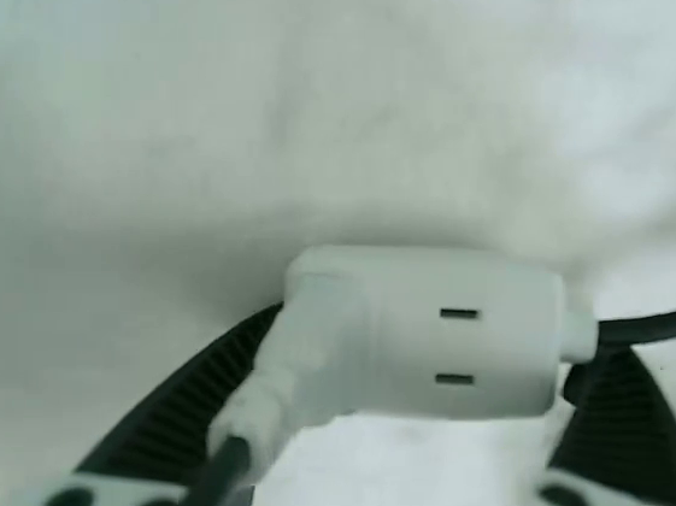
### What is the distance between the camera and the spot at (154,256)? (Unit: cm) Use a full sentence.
The distance from the camera to the spot at (154,256) comes out to 10.9cm.

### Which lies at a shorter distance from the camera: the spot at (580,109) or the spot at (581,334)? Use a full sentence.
Depth-wise, of the spot at (580,109) and the spot at (581,334), the nearer is the spot at (580,109).

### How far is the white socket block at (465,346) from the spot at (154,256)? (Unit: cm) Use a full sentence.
The distance of the white socket block at (465,346) from the spot at (154,256) is about 6.8cm.

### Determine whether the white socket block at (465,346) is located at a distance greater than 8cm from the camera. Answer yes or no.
Yes.

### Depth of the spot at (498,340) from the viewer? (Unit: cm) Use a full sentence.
In camera coordinates, the spot at (498,340) has a depth of 11.7cm.

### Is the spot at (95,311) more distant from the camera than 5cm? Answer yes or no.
Yes.

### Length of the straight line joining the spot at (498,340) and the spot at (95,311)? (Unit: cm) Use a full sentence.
Going straight from the spot at (498,340) to the spot at (95,311) covers 8.4cm.

